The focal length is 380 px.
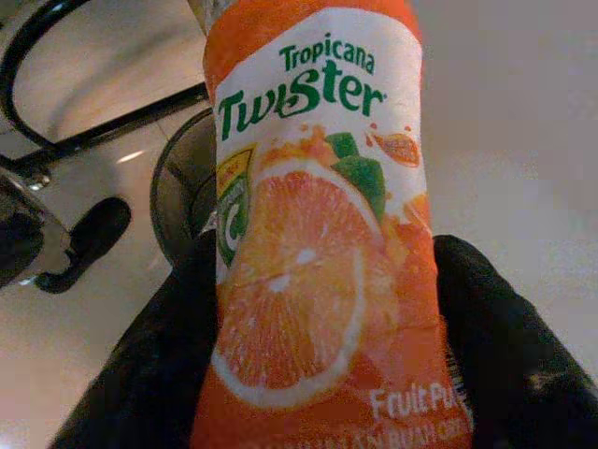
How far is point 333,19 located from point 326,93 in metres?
0.017

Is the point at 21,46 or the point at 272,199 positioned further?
the point at 21,46

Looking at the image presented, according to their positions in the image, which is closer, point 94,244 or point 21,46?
point 21,46

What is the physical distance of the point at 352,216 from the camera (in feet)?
0.218

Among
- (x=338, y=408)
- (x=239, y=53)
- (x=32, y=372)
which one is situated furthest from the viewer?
(x=32, y=372)

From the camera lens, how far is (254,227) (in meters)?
0.066

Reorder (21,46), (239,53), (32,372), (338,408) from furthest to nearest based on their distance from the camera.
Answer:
(32,372), (21,46), (239,53), (338,408)

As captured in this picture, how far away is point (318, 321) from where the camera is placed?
0.060 m

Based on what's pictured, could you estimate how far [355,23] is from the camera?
0.078m

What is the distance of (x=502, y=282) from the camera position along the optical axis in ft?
0.242

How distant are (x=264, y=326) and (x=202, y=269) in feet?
0.074

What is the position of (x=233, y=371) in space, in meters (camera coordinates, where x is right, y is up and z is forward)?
(-0.011, -0.025, 0.061)

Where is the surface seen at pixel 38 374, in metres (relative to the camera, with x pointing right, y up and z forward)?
(-0.423, -0.253, 0.620)

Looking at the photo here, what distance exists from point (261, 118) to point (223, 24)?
0.088ft

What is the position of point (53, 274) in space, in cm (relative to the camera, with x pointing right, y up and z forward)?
(-39.9, -9.0, 62.0)

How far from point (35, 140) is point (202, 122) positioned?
31.9 cm

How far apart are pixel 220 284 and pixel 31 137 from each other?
677mm

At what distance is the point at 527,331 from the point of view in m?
0.065

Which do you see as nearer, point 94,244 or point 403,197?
point 403,197

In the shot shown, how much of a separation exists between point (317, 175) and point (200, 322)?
0.113 feet

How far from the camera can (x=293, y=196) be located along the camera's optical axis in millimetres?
66

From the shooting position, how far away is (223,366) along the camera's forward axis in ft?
0.205

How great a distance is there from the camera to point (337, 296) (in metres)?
0.062
